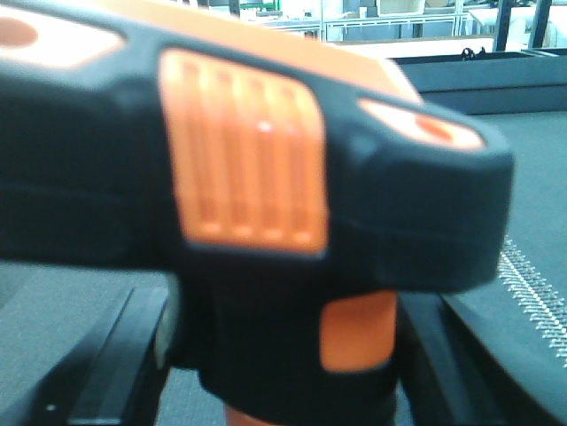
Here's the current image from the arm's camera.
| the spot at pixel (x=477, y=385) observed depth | 3.2 inches |
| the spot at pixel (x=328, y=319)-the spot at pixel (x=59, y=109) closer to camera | The spot at pixel (x=59, y=109) |
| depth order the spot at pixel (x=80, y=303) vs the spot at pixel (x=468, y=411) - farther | The spot at pixel (x=80, y=303) |
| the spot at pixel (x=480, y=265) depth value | 2.6 inches |
